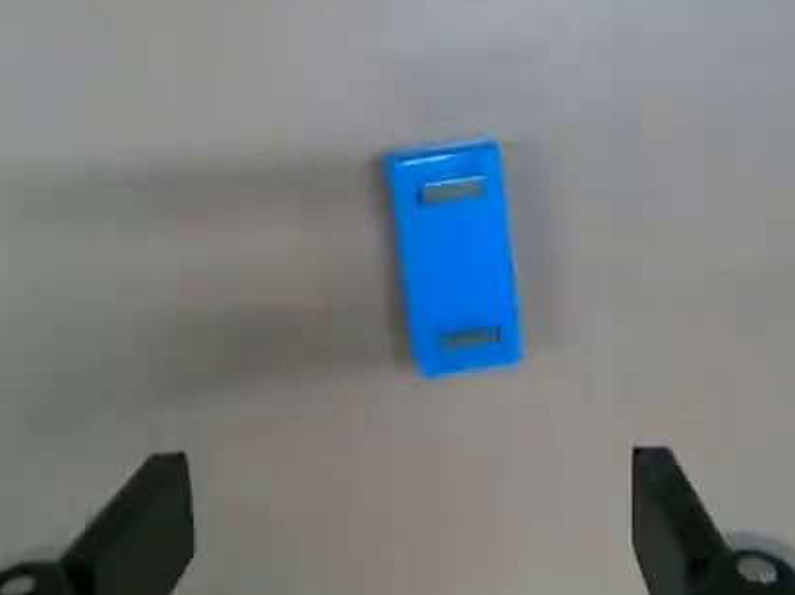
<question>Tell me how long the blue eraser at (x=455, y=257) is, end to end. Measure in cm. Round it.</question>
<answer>I'd say 11 centimetres.</answer>
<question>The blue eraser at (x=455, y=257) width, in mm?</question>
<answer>Close to 57 millimetres.</answer>
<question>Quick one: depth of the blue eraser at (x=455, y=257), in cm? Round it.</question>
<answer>The blue eraser at (x=455, y=257) sits about 36 centimetres away.</answer>
